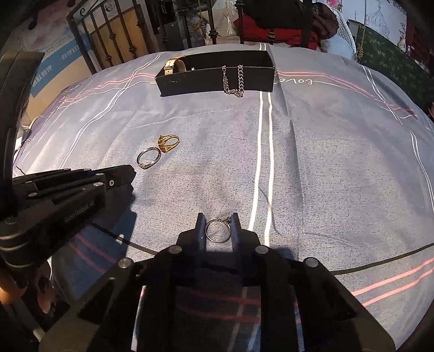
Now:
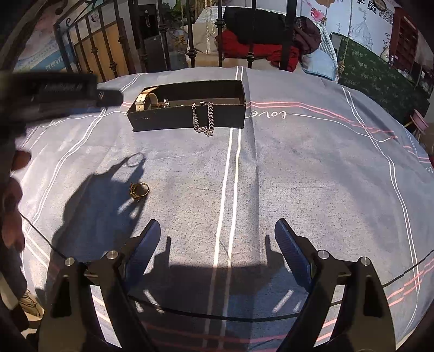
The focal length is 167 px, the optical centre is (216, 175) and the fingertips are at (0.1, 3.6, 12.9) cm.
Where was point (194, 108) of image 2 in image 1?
[224, 70]
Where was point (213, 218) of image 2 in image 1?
[250, 164]
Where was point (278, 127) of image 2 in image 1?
[306, 92]
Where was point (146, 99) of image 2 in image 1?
[174, 66]
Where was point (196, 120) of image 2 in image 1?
[226, 81]
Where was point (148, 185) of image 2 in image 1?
[179, 136]
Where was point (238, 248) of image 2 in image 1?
[278, 195]
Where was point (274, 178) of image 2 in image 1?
[308, 129]
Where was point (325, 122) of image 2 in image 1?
[350, 91]
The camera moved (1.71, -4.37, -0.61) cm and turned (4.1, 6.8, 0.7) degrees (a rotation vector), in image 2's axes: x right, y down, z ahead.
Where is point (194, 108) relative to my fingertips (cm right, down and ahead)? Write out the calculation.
Same point in image 1: (224, 70)
Lens distortion: too large to triangulate
Depth by eye ≈ 23.5 cm
Right of the camera ≈ -3.3 cm
Down from the camera ≈ -10.0 cm
Offset = (right, down, depth) − fingertips = (-3.3, -10.0, 23.5) − (0.1, 3.6, 12.9) = (-3.4, -13.6, 10.6) cm
Between the fingers? no
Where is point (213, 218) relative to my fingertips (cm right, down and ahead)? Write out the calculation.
Same point in image 1: (250, 164)
Lens distortion: small
With the camera's turn undone = (250, 164) rotated by (-4.1, -6.8, -0.7) degrees = (230, 176)
Parallax in y = 176 − 218 = -42 px
Pixels from centre = 176 − 175 = 1 px
Depth = (focal length × move down − pixels from centre × move ahead) ÷ parallax = (167 × (-4.37) − 1 × (-0.61)) ÷ (-42) = (-729.79 − (-0.61)) ÷ (-42) = -729.18 ÷ (-42) = 17.4 cm
Right of the camera = (x − centre x) × depth ÷ focal length = (213 − 216) × 17.4 ÷ 167 = -0.3 cm
Down from the camera = (y − centre y) × depth ÷ focal length = (218 − 175) × 17.4 ÷ 167 = 4.5 cm
Offset = (right, down, depth) − fingertips = (-0.3, 4.5, 17.4) − (0.1, 3.6, 12.9) = (-0.4, 0.9, 4.5) cm
Between the fingers? no
